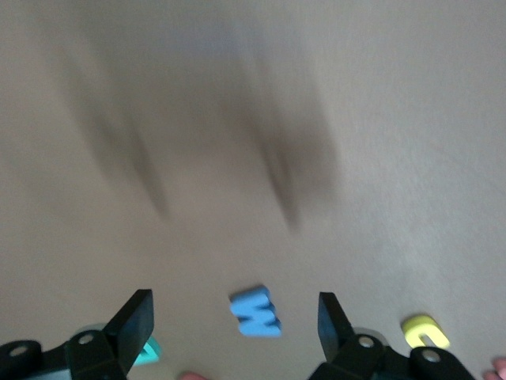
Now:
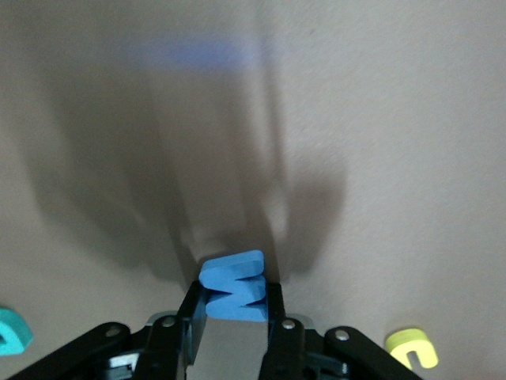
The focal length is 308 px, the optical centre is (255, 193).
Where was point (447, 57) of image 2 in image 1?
[366, 133]
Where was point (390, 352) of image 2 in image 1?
[406, 336]
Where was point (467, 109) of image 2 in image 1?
[394, 159]
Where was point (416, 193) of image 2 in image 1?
[381, 218]
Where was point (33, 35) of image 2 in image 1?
[134, 181]
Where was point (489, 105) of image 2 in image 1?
[408, 153]
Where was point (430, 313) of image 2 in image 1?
[430, 302]
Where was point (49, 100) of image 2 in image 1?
[147, 210]
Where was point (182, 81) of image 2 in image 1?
[212, 185]
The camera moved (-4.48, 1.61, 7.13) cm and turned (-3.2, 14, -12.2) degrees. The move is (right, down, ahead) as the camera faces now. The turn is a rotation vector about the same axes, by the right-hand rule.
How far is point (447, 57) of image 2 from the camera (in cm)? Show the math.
Same point in image 1: (366, 133)
Lens distortion: small
Corrected for the turn = (366, 133) rotated by (3.2, -14, 12.2) degrees = (299, 135)
Disparity in x = 299 - 447 = -148 px
Pixels from centre = 299 - 255 = 44 px
Depth = (focal length · move right - pixels from centre · move ahead) / disparity = (308 · (-4.48) - 44 · 7.13) / (-148) = (-1379.84 - 313.72) / (-148) = -1693.56 / (-148) = 11.4 cm
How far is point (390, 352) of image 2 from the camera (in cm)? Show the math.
Same point in image 1: (406, 336)
Lens distortion: small
Corrected for the turn = (406, 336) rotated by (3.2, -14, 12.2) degrees = (291, 325)
Disparity in x = 291 - 390 = -99 px
Pixels from centre = 291 - 255 = 36 px
Depth = (focal length · move right - pixels from centre · move ahead) / disparity = (308 · (-4.48) - 36 · 7.13) / (-99) = (-1379.84 - 256.68) / (-99) = -1636.52 / (-99) = 16.5 cm
